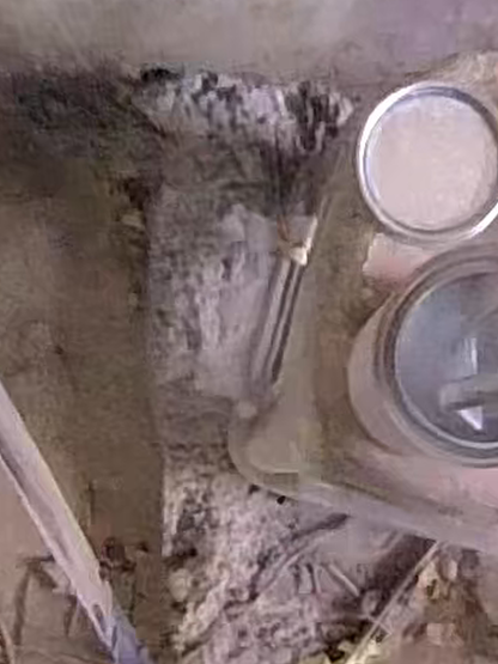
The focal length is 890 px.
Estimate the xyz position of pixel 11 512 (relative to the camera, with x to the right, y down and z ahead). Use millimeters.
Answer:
(-323, 248, 1186)

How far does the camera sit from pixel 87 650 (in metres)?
1.129

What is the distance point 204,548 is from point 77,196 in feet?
1.662

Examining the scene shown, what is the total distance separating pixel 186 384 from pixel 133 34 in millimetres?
395

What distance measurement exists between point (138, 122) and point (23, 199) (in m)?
0.202

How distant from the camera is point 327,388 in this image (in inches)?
22.91

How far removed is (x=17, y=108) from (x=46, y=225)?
0.156 m

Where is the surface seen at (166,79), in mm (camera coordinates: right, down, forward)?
(-98, -293, 1129)

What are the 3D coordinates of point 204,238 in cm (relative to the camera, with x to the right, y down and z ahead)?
(-5.4, -10.6, 110.2)

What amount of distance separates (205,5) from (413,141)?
48.7 centimetres

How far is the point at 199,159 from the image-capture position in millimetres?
1098

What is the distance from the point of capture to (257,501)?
3.577ft

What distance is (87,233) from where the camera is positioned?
1.237m

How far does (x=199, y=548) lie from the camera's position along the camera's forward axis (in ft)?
3.518

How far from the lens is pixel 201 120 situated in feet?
3.578

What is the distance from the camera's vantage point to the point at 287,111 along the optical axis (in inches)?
44.45

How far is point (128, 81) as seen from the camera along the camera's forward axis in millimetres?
1161

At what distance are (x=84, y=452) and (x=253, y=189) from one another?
418mm
